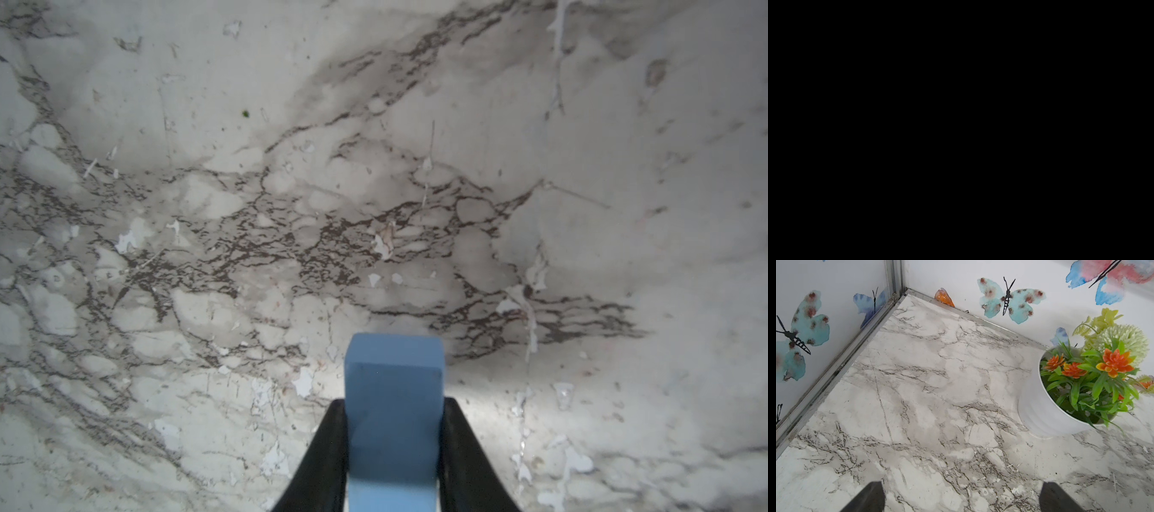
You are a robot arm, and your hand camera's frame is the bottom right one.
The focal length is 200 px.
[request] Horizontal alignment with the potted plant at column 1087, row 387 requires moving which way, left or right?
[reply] Right.
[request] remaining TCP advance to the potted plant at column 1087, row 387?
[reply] About 15 cm.
